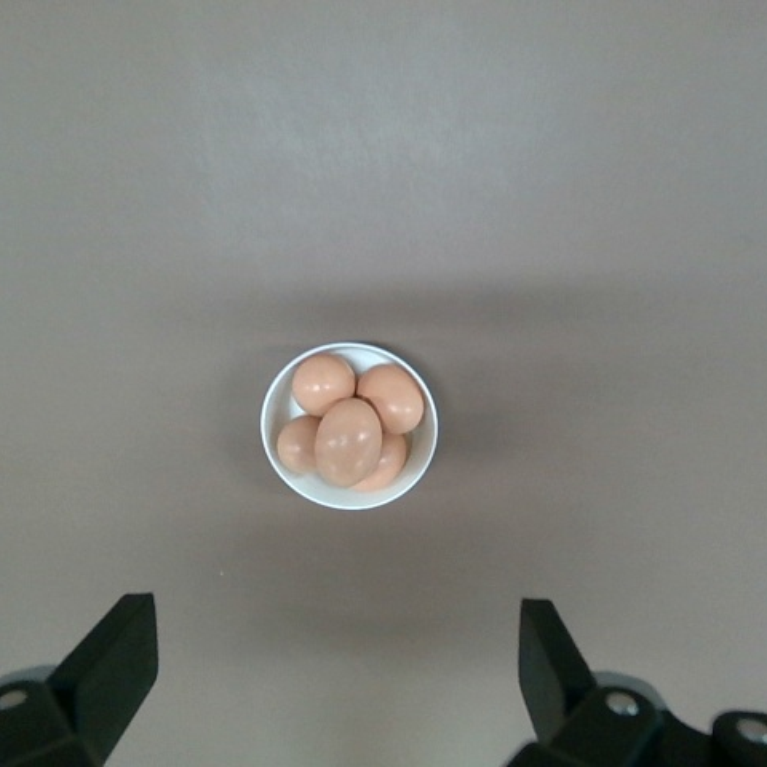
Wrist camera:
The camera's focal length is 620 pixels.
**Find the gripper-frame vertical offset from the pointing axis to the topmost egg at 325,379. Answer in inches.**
1.4 up

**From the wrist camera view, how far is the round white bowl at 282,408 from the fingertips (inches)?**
10.9

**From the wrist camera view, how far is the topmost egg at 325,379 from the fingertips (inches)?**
9.9

